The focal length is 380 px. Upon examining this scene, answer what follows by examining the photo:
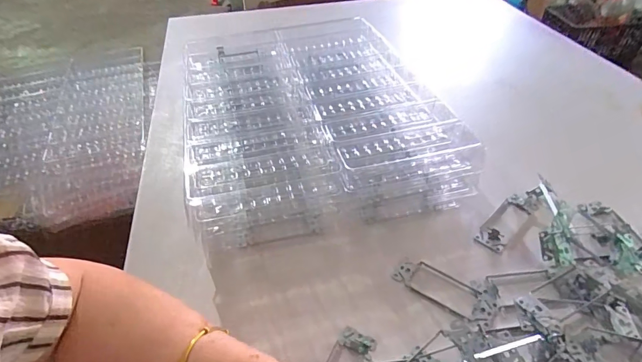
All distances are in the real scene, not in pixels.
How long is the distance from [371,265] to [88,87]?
0.79 metres

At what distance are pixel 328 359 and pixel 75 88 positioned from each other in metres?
0.84

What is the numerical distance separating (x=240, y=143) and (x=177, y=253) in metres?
0.16

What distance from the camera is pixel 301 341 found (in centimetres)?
37.7

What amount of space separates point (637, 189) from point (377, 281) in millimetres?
530

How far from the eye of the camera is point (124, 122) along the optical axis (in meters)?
0.76

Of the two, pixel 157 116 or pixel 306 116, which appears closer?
pixel 306 116

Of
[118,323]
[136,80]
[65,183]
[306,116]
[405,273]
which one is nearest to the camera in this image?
[118,323]

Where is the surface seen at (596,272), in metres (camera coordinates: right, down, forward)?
(0.278, 0.092, 0.390)

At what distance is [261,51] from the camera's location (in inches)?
27.04

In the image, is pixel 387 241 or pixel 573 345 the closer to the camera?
pixel 573 345

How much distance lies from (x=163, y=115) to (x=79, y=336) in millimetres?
450

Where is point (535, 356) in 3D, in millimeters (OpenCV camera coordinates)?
(195, 160, 350)

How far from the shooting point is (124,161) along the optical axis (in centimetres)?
70.8

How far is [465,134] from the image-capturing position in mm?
472

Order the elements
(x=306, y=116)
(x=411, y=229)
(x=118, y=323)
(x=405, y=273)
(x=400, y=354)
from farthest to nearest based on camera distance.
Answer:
(x=306, y=116)
(x=411, y=229)
(x=405, y=273)
(x=400, y=354)
(x=118, y=323)

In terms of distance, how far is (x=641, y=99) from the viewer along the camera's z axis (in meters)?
0.68

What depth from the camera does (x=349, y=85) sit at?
2.011ft

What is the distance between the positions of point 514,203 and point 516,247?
0.07m

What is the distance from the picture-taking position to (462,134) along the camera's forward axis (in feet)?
1.55

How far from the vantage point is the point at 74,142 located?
28.41 inches

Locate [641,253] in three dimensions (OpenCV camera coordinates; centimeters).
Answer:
(35.7, 8.0, 43.2)

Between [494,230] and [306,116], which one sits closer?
[494,230]
